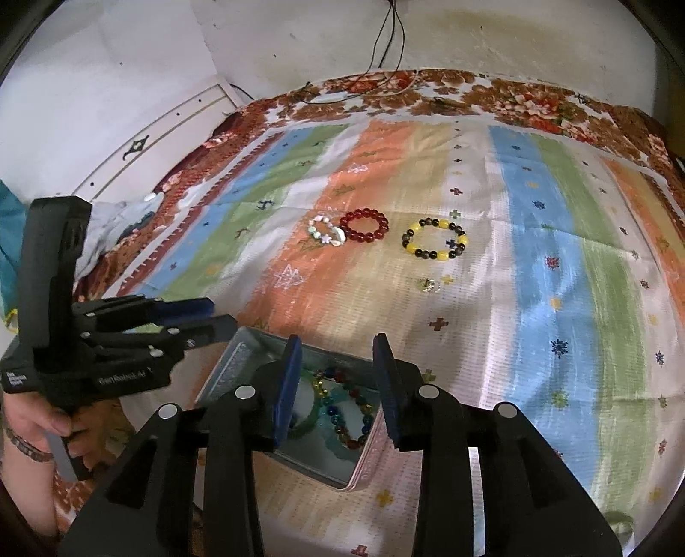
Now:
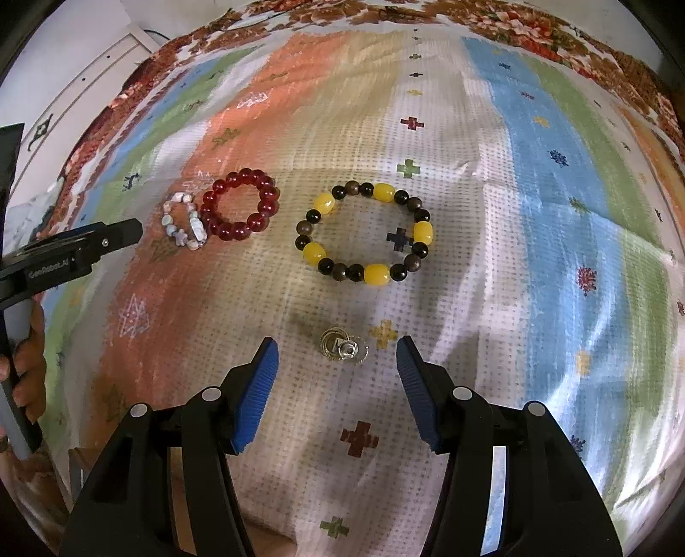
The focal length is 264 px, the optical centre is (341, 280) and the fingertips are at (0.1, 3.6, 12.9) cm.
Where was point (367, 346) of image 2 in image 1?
[439, 284]
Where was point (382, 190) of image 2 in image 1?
[443, 223]
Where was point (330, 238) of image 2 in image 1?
[418, 242]
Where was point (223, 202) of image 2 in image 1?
[353, 223]
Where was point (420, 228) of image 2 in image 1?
[461, 238]
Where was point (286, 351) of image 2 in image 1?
[399, 289]
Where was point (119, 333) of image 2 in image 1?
[273, 286]
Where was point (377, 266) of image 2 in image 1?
[442, 253]
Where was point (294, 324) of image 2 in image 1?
[403, 277]
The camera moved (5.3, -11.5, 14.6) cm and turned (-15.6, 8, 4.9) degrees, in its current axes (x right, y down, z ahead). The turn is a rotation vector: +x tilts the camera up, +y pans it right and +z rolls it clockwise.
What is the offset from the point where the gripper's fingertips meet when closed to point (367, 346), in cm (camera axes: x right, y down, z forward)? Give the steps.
Match in image 1: (439, 284)
Lens distortion: small
With the camera's turn undone = (439, 284) rotated by (15.6, -8, -4.9) degrees = (398, 205)
Parallax in y = 205 − 346 = -141 px
Pixels from centre = 205 − 280 = -75 px
Depth = (focal length × move down − pixels from centre × move ahead) / parallax = (264 × (-11.5) − (-75) × 14.6) / (-141) = (-3036 − (-1095)) / (-141) = -1941 / (-141) = 13.8 cm
Right of the camera = (x − centre x) × depth / focal length = (367 − 341) × 13.8 / 264 = 1.4 cm
Down from the camera = (y − centre y) × depth / focal length = (346 − 280) × 13.8 / 264 = 3.5 cm
From the fingertips = (right, down, depth) − fingertips = (1.4, 3.5, 13.8) − (0.1, 3.6, 12.9) = (1.3, -0.1, 0.9) cm
Between the fingers? maybe
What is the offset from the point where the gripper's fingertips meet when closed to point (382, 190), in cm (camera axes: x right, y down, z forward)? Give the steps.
Match in image 1: (443, 223)
Lens distortion: too large to triangulate
Depth ≈ 16.1 cm
Right of the camera ≈ 2.7 cm
Down from the camera ≈ -5.8 cm
From the fingertips = (right, down, depth) − fingertips = (2.7, -5.8, 16.1) − (0.1, 3.6, 12.9) = (2.6, -9.4, 3.2) cm
Between the fingers? no
